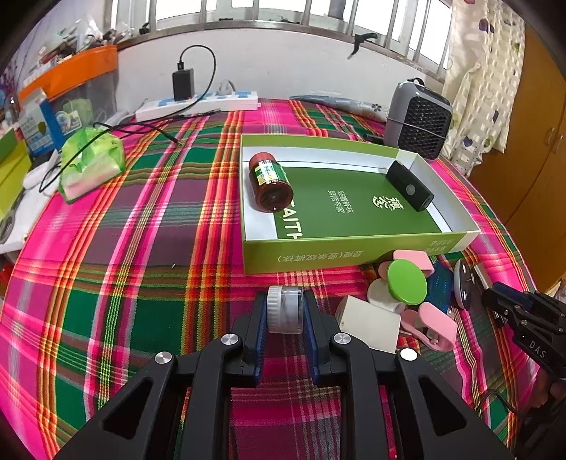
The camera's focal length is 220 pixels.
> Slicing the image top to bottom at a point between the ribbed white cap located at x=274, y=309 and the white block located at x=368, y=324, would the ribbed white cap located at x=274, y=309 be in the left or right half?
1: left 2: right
1
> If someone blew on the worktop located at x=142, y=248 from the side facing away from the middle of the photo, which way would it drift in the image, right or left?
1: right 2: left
1
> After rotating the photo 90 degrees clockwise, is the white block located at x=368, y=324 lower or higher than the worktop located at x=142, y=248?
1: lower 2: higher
1
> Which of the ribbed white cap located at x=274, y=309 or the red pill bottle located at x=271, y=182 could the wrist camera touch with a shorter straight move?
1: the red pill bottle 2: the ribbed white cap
2
